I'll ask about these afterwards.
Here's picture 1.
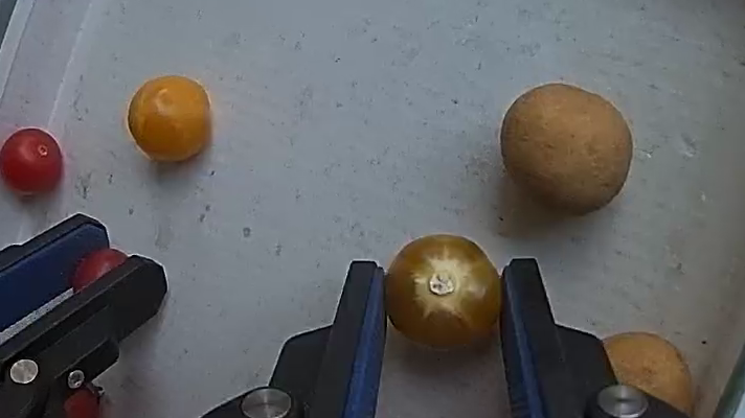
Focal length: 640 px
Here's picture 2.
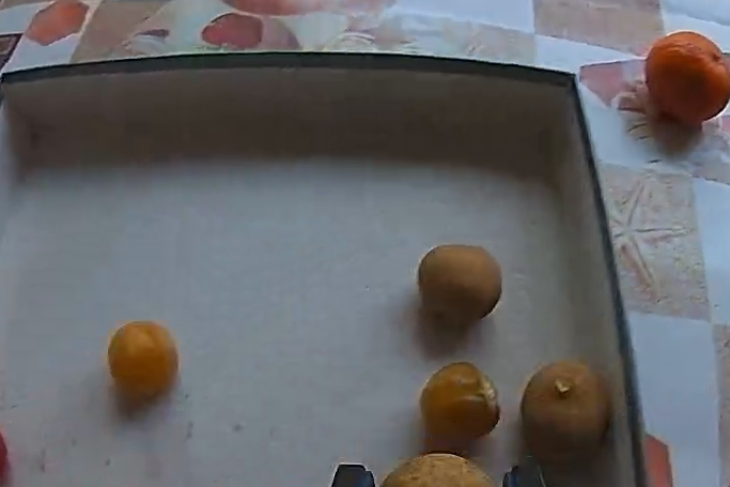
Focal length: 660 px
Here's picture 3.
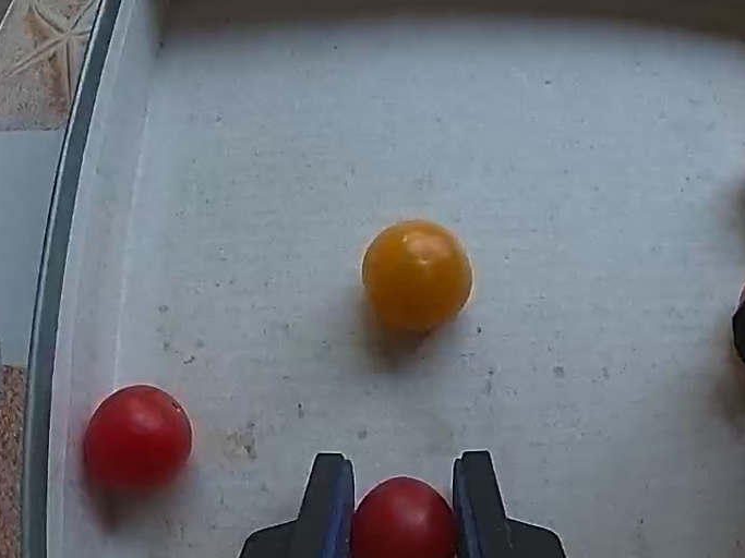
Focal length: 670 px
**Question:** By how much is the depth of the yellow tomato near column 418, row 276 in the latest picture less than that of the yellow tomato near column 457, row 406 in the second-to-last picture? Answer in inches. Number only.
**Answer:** 2.2

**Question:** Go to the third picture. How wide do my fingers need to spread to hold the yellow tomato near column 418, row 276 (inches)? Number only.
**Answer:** 0.8

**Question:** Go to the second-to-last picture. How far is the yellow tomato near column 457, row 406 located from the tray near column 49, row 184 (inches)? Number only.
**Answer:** 6.6

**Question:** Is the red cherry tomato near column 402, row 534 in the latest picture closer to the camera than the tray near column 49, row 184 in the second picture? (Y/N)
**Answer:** Y

